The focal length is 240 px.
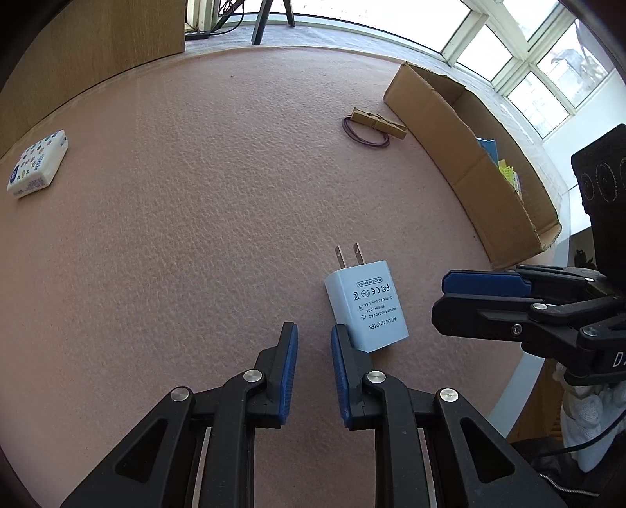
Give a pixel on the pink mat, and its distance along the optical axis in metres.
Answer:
(196, 235), 0.134 metres

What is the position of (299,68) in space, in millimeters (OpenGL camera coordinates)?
(-20, 257, -235)

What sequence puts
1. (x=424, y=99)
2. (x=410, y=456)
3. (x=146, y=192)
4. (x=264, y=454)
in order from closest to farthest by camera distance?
1. (x=410, y=456)
2. (x=264, y=454)
3. (x=146, y=192)
4. (x=424, y=99)

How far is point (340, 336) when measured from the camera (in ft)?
0.356

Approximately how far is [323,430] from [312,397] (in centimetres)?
2.2

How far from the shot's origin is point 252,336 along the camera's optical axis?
0.408ft

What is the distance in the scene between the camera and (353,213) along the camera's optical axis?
0.556 feet

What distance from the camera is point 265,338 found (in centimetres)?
12.6

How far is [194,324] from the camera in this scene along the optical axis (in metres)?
0.118

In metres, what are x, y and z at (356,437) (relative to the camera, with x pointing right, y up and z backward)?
(0.025, -0.103, -0.118)

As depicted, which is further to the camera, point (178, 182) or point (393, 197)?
point (393, 197)

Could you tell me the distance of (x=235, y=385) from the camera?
7.2cm

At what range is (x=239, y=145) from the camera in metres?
0.166

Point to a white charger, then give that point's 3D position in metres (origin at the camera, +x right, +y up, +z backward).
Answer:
(366, 305), at (0.027, -0.020, -0.123)

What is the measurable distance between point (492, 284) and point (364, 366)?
9.5 centimetres

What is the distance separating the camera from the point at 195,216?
138 mm

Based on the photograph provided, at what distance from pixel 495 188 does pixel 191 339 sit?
0.264m

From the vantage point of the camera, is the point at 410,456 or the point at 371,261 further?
the point at 371,261

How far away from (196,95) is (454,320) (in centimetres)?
28.0
